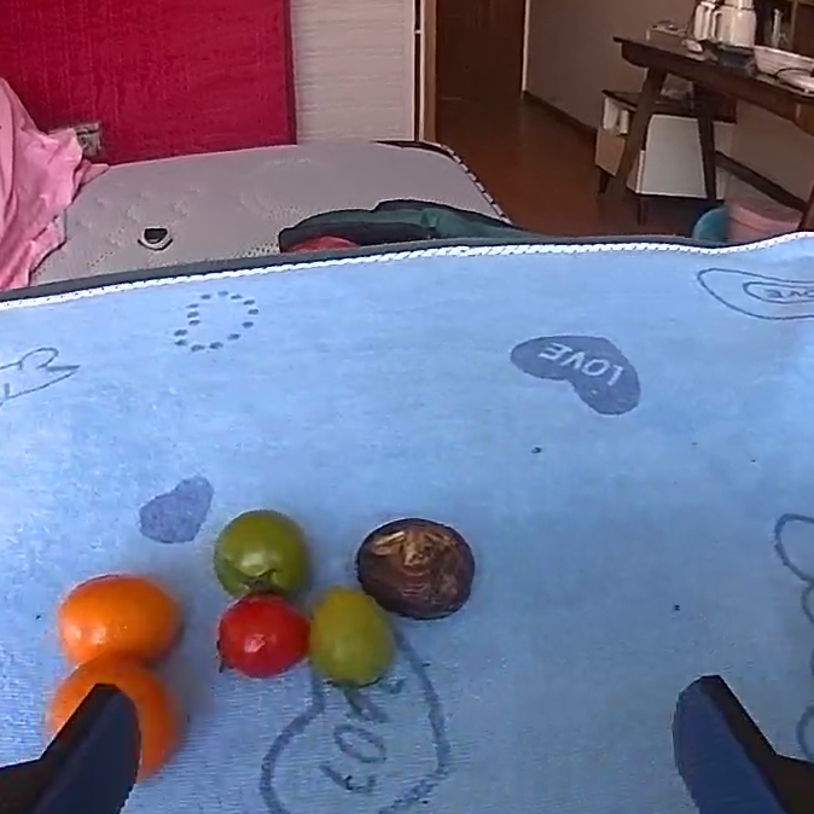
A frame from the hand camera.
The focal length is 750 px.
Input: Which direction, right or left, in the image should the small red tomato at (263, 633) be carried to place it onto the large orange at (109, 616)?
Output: Left.
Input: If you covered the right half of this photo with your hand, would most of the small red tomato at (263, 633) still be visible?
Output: Yes.
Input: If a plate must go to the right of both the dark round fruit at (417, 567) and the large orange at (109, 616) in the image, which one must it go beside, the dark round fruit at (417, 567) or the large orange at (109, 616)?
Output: The dark round fruit.
